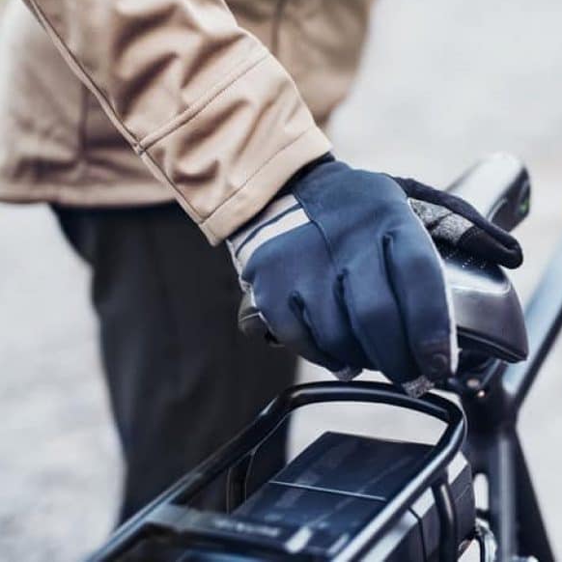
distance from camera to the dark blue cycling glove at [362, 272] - 1.15 m
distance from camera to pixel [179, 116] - 1.22 m
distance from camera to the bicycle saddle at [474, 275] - 1.22 m
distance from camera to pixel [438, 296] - 1.15 m
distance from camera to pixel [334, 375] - 1.21 m
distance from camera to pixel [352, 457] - 1.18 m
